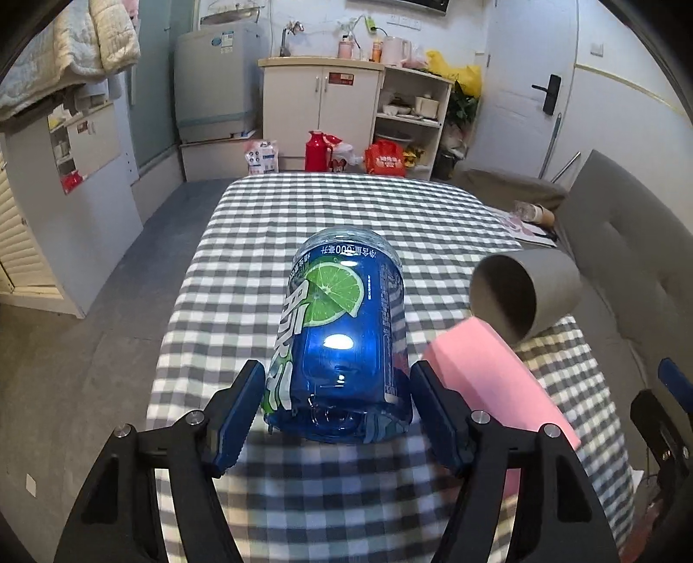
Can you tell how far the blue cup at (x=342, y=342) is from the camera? 3.9 in
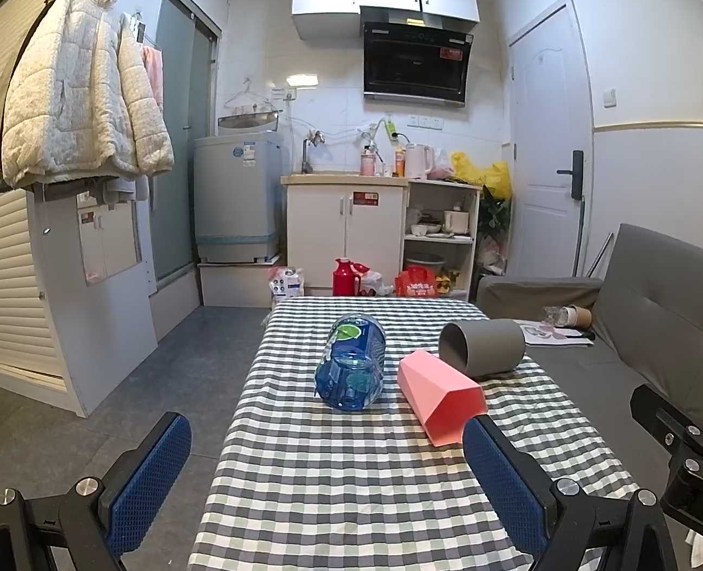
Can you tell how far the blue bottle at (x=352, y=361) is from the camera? 12.1 in
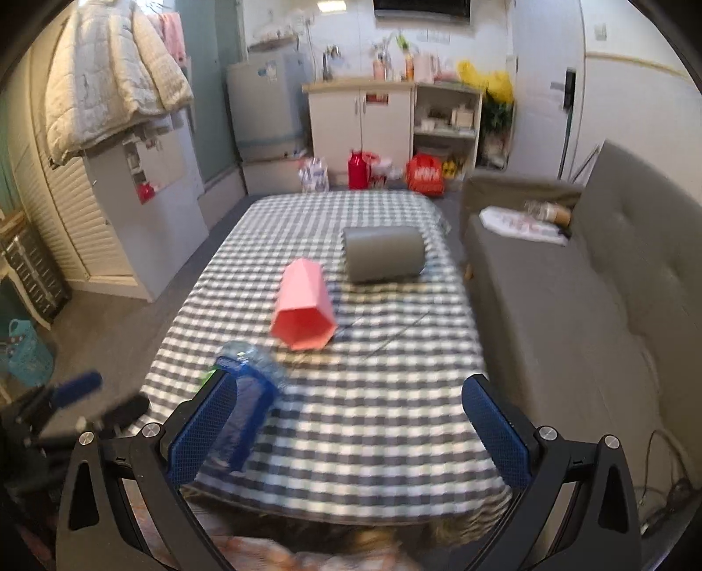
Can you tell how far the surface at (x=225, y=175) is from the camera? 64.2 in
